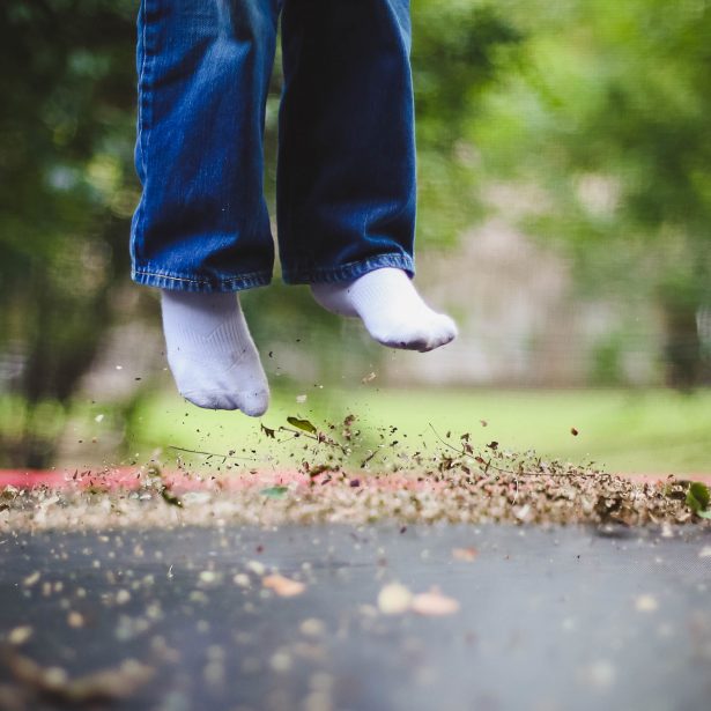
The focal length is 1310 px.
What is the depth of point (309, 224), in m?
1.51
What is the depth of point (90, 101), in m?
2.28
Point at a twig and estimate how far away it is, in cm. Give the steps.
Location: (210, 453)
Edges: (168, 447), (257, 460)
Size in the image = √((257 - 168)² + (460 - 447)²) = 90 px
Physical size ≈ 12.6 cm
Depth = focal length · physical size / size in the image = 1310 · 12.6 / 90 = 183.4 cm
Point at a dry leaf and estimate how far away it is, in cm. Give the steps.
Location: (434, 604)
Edges: (412, 604), (458, 606)
Size in the image = √((458 - 412)² + (606 - 604)²) = 46 px
Physical size ≈ 4.3 cm
Depth = focal length · physical size / size in the image = 1310 · 4.3 / 46 = 122.5 cm
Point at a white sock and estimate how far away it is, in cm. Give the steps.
Location: (389, 310)
Edges: (311, 284), (454, 337)
Size in the image = √((454 - 311)² + (337 - 284)²) = 153 px
Physical size ≈ 16.8 cm
Depth = focal length · physical size / size in the image = 1310 · 16.8 / 153 = 143.8 cm
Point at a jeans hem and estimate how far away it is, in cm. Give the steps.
Location: (200, 282)
Edges: (131, 278), (269, 282)
Size in the image = √((269 - 131)² + (282 - 278)²) = 138 px
Physical size ≈ 15.1 cm
Depth = focal length · physical size / size in the image = 1310 · 15.1 / 138 = 143.3 cm
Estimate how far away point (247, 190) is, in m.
1.43
